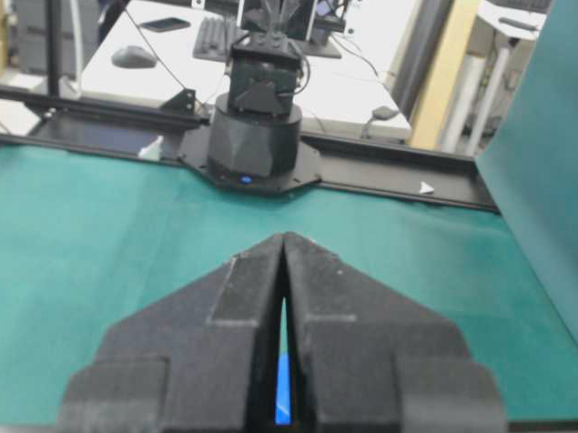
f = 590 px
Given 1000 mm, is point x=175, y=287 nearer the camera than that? Yes
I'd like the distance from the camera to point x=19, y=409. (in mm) Its depth is about 417 mm.
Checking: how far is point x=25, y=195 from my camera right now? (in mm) It's roughly 655 mm from the lens.
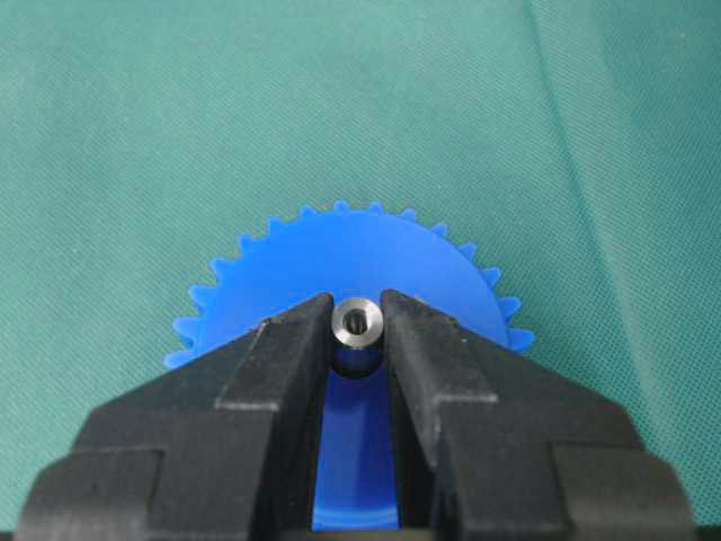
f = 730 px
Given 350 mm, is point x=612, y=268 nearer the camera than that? Yes
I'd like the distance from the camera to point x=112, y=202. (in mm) Its depth is about 215 mm.
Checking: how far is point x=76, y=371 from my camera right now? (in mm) It's roughly 197 mm from the lens.
